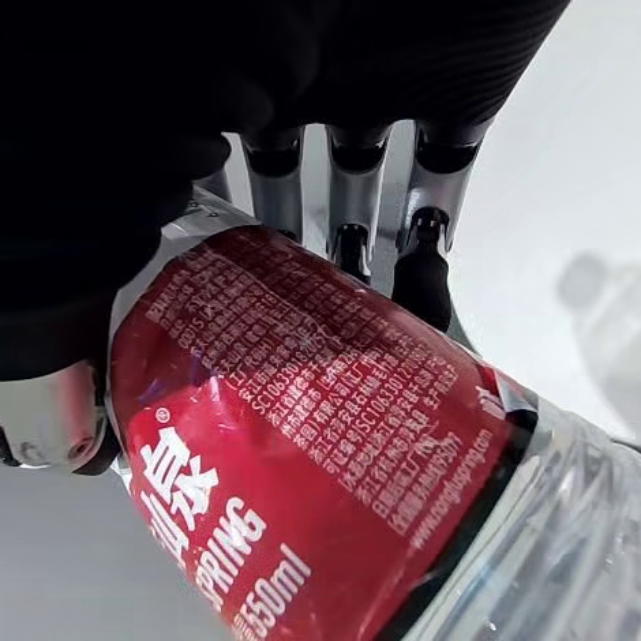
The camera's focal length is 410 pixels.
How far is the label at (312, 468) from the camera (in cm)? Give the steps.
Real span ≈ 6.9 cm
Opposite edges: (114, 336), (439, 553)
Apparent span = √((439 - 114)² + (553 - 336)²) = 391 px
Depth = focal length · real span / apparent span = 410 · 6.9 / 391 = 7.2 cm
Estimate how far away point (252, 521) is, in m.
0.071
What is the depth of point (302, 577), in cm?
6.9
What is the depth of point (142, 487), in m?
0.081
